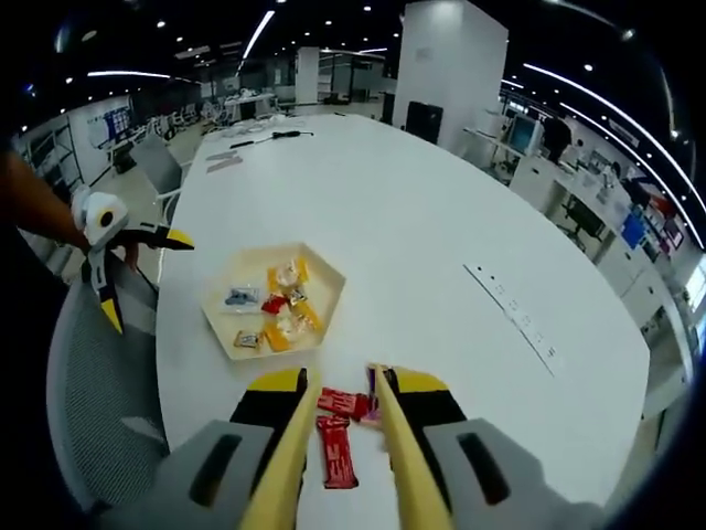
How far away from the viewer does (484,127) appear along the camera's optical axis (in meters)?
1.85

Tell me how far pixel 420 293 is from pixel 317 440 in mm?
274

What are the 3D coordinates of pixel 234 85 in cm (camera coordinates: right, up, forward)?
(-287.1, 454.4, 393.1)

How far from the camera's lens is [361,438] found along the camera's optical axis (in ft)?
0.71

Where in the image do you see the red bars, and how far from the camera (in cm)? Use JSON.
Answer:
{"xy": [337, 455], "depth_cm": 19.2}

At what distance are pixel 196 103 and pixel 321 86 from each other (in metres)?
3.34

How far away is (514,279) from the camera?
16.11 inches

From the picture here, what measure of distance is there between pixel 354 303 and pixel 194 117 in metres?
6.82

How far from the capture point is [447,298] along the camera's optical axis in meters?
0.37

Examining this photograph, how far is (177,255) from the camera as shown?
1.297ft

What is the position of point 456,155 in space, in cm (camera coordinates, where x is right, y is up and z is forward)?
(131.6, 138.9, 241.5)

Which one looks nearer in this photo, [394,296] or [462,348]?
[462,348]

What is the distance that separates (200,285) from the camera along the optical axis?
1.148 feet

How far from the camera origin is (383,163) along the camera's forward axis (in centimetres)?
76.9

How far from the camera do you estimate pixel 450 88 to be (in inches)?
73.48

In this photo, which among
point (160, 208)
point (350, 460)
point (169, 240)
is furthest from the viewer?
point (160, 208)

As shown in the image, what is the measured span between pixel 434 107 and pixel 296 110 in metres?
3.43

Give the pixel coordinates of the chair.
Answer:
[99, 387]

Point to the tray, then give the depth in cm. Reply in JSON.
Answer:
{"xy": [329, 276], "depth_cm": 35.9}

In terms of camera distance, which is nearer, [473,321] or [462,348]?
[462,348]
